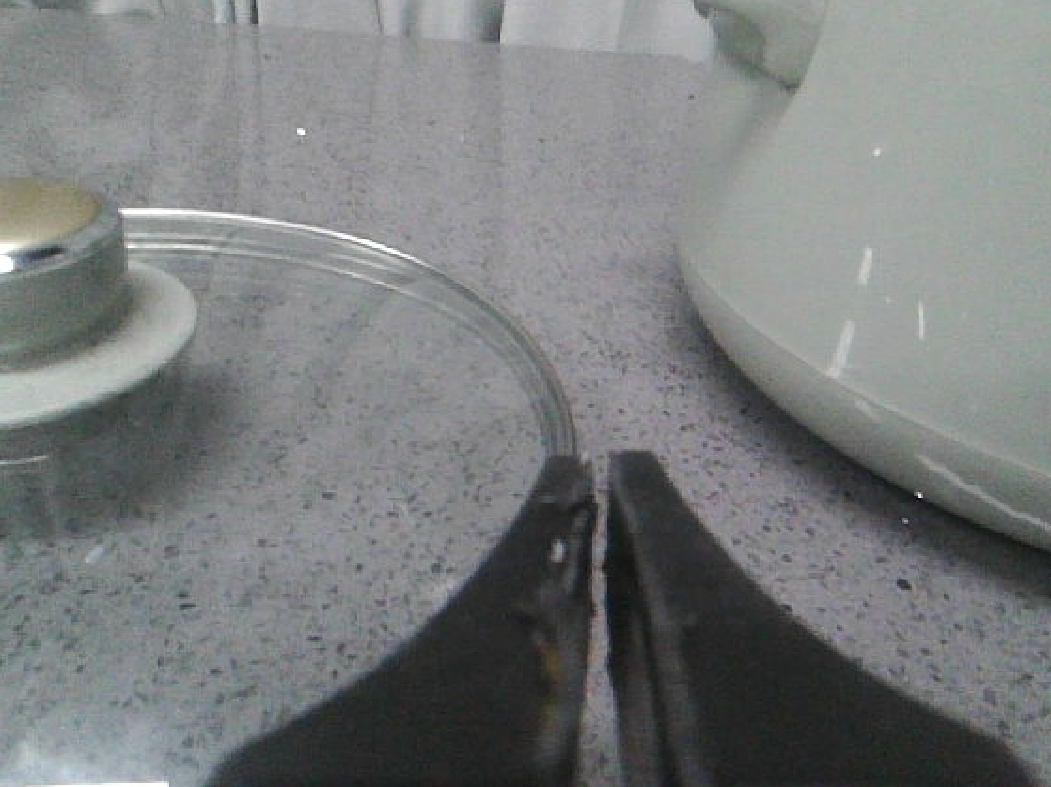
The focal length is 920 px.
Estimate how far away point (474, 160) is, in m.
0.430
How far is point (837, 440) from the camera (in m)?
0.224
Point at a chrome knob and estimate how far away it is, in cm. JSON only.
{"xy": [61, 245], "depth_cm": 18.4}
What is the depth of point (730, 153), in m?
0.236
